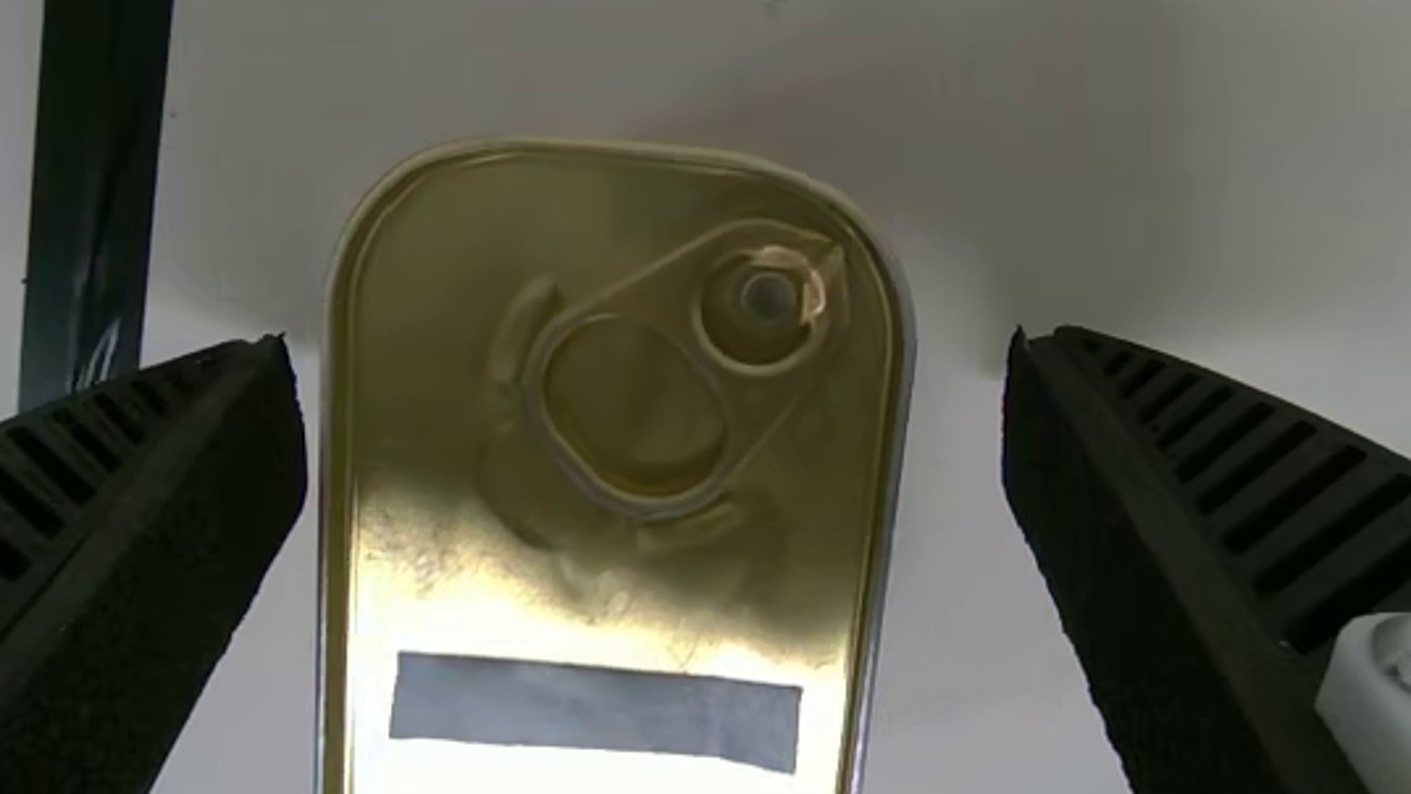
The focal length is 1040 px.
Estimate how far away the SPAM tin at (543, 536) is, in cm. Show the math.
Real size ≈ 5.9 cm
Opposite edges: (321, 533), (888, 542)
Apparent size = √((888 − 321)² + (542 − 533)²) = 567 px
Depth = focal length × real size / apparent size = 1040 × 5.9 / 567 = 10.8 cm
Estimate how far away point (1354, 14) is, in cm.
13.5
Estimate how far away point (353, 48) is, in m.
0.143
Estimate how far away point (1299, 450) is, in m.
0.087
